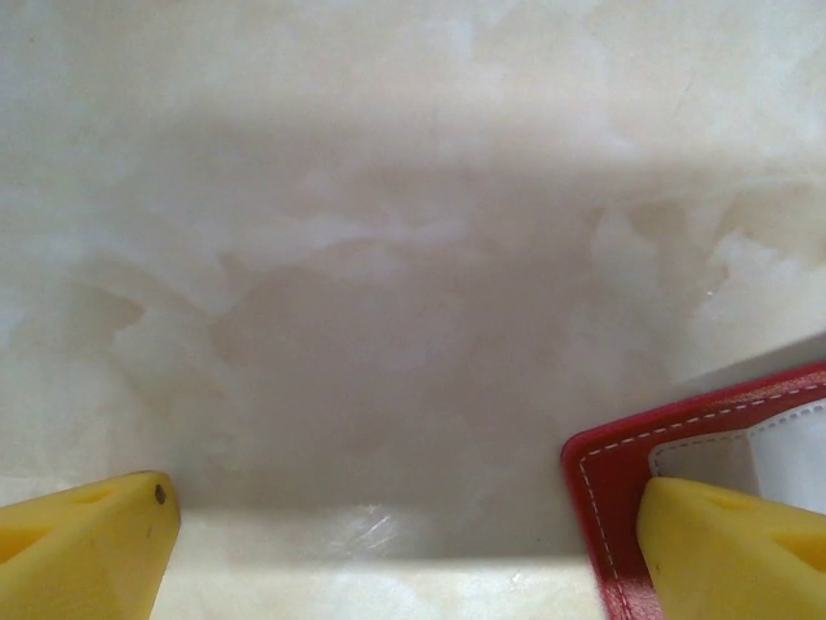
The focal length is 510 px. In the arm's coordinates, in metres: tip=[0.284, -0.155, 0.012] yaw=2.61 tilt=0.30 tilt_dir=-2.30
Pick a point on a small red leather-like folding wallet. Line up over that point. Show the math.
Small red leather-like folding wallet: at (607, 468)
Where the gripper would land: (408, 495)
Offset right in the picture ≈ 0.036 m
Offset up in the picture ≈ 0.006 m
Picture right, in the arm's axes = (cos(yaw), sin(yaw)) = (cos(2.61), sin(2.61)) = (-0.862, 0.507)
Picture up, in the arm's axes = (-sin(yaw), cos(yaw)) = (-0.507, -0.862)
Move = offset right × picture right + offset up × picture up = 0.036 × (-0.862, 0.507) + 0.006 × (-0.507, -0.862) = (-0.034, 0.013) m
Target = tip + move = (0.284, -0.155) + (-0.034, 0.013) = (0.250, -0.142) m
Length of the move = √((-0.034)² + 0.013²) = 0.036 m
Lined up before the move (within 0.02 m)? 0.036 ≥ 0.02, so no
